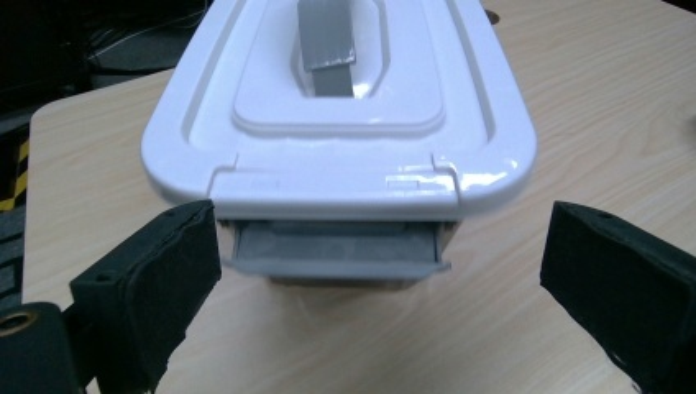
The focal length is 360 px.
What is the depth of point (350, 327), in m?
0.233
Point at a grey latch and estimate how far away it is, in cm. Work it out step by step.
Position in the image: (332, 53)
Opposite edges: (301, 50), (353, 45)
Apparent size = √((353 − 301)² + (50 − 45)²) = 52 px
Physical size ≈ 2.8 cm
Distance = focal length × physical size / apparent size = 360 × 2.8 / 52 = 19.4 cm
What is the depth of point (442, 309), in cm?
24.0
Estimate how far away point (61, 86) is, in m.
1.346
